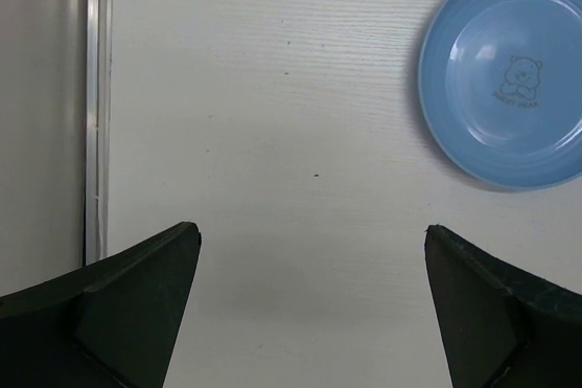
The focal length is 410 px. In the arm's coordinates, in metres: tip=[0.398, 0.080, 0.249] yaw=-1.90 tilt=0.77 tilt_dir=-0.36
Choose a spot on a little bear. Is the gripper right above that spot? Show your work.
Little bear: pixel (521, 84)
Where the gripper would land: (311, 177)
Offset right in the image ≈ 0.191 m
Offset up in the image ≈ 0.086 m
Image right, in the arm's axes = (cos(yaw), sin(yaw)) = (cos(-1.90), sin(-1.90)) = (-0.323, -0.946)
Image up, in the arm's axes = (-sin(yaw), cos(yaw)) = (0.946, -0.323)
Move = offset right × image right + offset up × image up = 0.191 × (-0.323, -0.946) + 0.086 × (0.946, -0.323) = (0.020, -0.208) m
Target = tip + move = (0.398, 0.080) + (0.020, -0.208) = (0.418, -0.128) m
Length of the move = √(0.020² + (-0.208)²) = 0.209 m
Lined up (within 0.02 m)? 0.209 ≥ 0.02, so no
